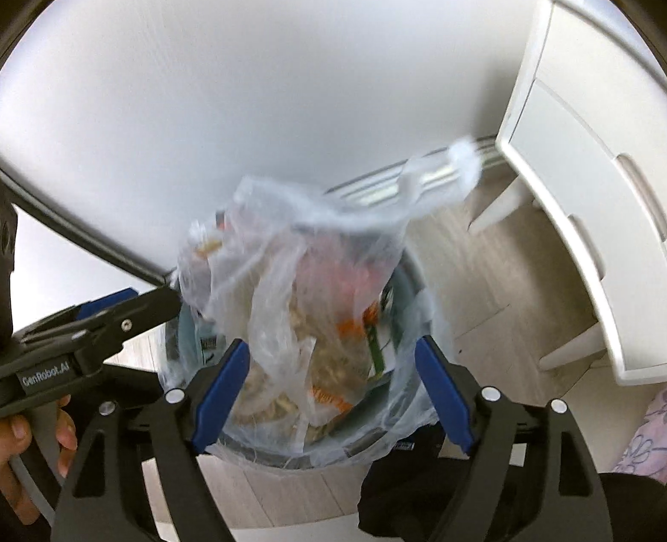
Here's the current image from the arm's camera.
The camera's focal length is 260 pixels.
Distance from camera: which is greater, the spot at pixel x=132, y=244 or the spot at pixel x=493, y=283?
A. the spot at pixel x=132, y=244
B. the spot at pixel x=493, y=283
-> B.
Distance from camera: which is greater, the spot at pixel x=467, y=384 or the spot at pixel x=115, y=212?
A. the spot at pixel x=467, y=384
B. the spot at pixel x=115, y=212
-> B.
What's the as-the-crow-flies distance from the spot at pixel x=493, y=283 to the spot at pixel x=467, y=384?
A. 109.4 cm
B. 65.2 cm
C. 183.6 cm
D. 38.8 cm
-> B.
depth of the spot at pixel x=495, y=89
A. 54.1 cm
B. 31.4 cm
-> B.
what is distance of the spot at pixel x=295, y=175 to the camera
A. 39.0 cm
B. 104.4 cm
C. 63.8 cm
-> A.
